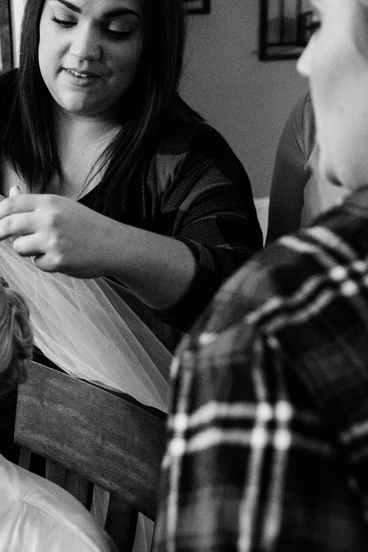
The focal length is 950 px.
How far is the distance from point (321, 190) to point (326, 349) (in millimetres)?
1080

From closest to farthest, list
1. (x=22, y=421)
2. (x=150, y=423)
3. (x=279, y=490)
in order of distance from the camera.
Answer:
(x=279, y=490) < (x=150, y=423) < (x=22, y=421)

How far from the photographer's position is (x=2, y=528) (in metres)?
1.13

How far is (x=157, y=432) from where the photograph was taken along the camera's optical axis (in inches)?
43.3

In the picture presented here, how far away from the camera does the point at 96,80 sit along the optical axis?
1.47 metres

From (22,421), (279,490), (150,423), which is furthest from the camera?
(22,421)

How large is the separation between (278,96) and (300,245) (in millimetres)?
2914

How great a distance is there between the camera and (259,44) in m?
3.30

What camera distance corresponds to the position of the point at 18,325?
3.72 feet

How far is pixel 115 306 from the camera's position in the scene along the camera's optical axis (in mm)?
1453

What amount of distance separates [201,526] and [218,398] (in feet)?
0.23

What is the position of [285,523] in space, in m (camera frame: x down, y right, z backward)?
(0.13, 0.05, -0.49)

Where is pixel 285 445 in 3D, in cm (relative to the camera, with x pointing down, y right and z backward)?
(9, 5, -50)

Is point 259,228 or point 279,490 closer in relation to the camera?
point 279,490

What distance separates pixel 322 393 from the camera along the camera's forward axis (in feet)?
1.65

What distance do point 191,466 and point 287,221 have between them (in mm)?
1168

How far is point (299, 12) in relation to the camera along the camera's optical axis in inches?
130

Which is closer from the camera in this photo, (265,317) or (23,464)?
(265,317)

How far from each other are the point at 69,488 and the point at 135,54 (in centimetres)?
67

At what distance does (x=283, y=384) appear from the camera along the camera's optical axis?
501 mm

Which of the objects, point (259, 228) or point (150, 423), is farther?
point (259, 228)

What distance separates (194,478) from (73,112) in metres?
1.08

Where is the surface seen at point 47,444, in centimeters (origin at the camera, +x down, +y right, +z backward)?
(23, -18, -126)
